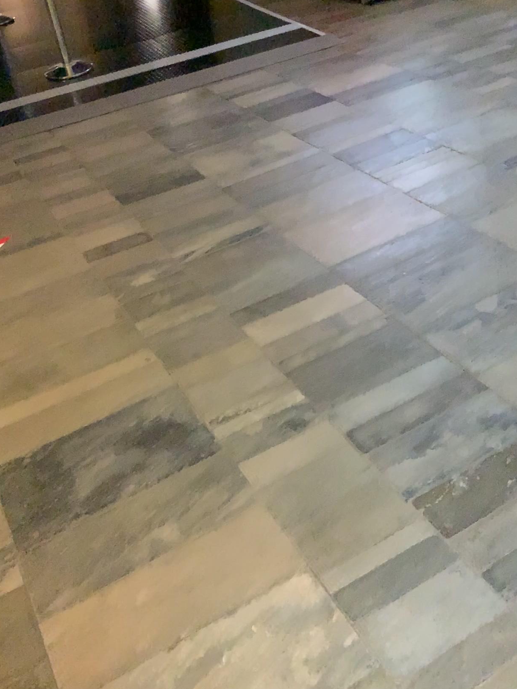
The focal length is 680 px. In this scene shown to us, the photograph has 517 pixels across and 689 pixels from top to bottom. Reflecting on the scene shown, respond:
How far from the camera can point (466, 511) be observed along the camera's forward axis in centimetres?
167

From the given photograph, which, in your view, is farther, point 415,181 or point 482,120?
point 482,120

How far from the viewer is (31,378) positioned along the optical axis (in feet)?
7.61

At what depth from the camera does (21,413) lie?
2.18m

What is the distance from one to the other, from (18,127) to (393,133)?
243 cm

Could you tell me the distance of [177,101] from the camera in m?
4.42

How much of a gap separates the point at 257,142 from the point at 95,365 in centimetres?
189

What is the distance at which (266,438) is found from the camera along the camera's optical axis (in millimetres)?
1953

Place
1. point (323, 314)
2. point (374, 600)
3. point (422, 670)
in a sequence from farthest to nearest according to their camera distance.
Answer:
point (323, 314) → point (374, 600) → point (422, 670)

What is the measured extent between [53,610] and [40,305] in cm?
138

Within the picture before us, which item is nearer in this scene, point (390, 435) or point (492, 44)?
point (390, 435)

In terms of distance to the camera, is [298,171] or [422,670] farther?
[298,171]

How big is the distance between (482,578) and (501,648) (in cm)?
16

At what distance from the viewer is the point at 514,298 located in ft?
7.58

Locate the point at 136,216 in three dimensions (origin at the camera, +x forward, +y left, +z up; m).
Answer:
(3.17, 0.57, 0.60)

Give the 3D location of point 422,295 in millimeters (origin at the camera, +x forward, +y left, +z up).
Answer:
(2401, -584, 175)

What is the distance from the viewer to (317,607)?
1.52 m

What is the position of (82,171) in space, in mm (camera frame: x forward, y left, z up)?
(3683, 958, 940)

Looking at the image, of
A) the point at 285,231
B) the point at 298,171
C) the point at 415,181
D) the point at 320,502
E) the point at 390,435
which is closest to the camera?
the point at 320,502

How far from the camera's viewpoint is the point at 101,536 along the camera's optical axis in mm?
1744

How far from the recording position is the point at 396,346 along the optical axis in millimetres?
2203

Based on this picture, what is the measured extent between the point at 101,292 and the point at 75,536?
1.18 metres

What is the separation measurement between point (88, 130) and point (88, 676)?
3.47 m
